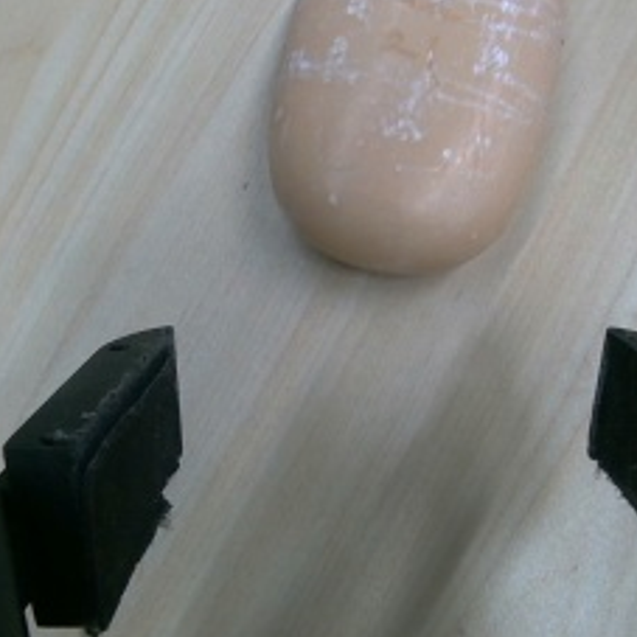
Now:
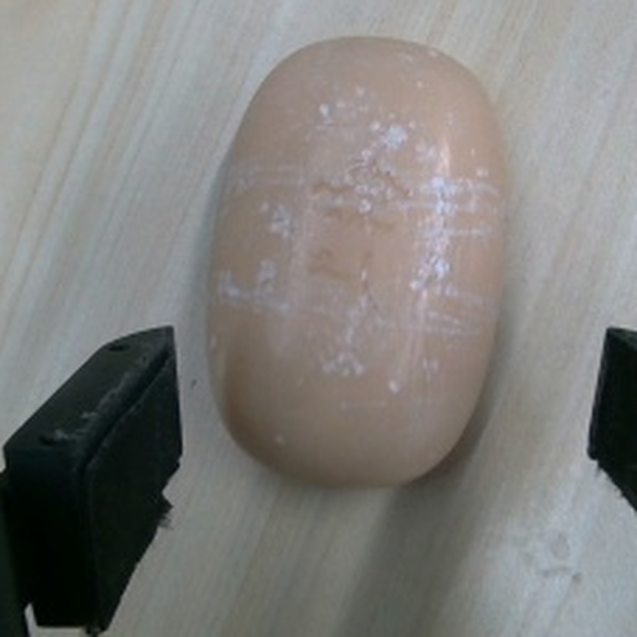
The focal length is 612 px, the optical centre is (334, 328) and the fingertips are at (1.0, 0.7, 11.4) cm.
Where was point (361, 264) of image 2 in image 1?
[428, 46]
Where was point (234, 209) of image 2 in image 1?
out of view
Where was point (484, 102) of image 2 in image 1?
out of view
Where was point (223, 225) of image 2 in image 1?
[299, 15]
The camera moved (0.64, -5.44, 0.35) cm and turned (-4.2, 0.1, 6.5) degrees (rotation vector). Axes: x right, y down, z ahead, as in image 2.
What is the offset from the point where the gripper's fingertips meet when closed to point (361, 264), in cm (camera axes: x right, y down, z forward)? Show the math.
In image 1: (428, 46)
Lens distortion: small
Corrected for the turn = (428, 46) rotated by (4.2, -0.1, -6.5) degrees = (394, -20)
Disparity in y = -20 - 264 = -284 px
Pixels from centre = -20 - 328 = -348 px
Depth = (focal length · move down - pixels from centre · move ahead) / disparity = (612 · (-5.44) - (-348) · 0.35) / (-284) = (-3329.28 - (-121.8)) / (-284) = -3207.48 / (-284) = 11.3 cm
Right of the camera = (x - centre x) · depth / focal length = (361 - 334) · 11.3 / 612 = 0.5 cm
Down from the camera = (y - centre y) · depth / focal length = (264 - 328) · 11.3 / 612 = -1.2 cm
Offset = (right, down, depth) - fingertips = (0.5, -1.2, 11.3) - (1.0, 0.7, 11.4) = (-0.5, -1.9, -0.1) cm
Would closing now pinch that exact spot? no
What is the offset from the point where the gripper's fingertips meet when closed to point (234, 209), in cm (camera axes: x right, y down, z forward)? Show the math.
In image 1: out of view, so can't triangulate
Estimated depth ≈ 11.9 cm
Right of the camera = (x - centre x) · depth / focal length = (234 - 334) · 11.9 / 612 = -1.9 cm
Down from the camera = (y - centre y) · depth / focal length = (209 - 328) · 11.9 / 612 = -2.3 cm
Offset = (right, down, depth) - fingertips = (-1.9, -2.3, 11.9) - (1.0, 0.7, 11.4) = (-2.9, -3.0, 0.5) cm
Would closing now pinch that exact spot? no
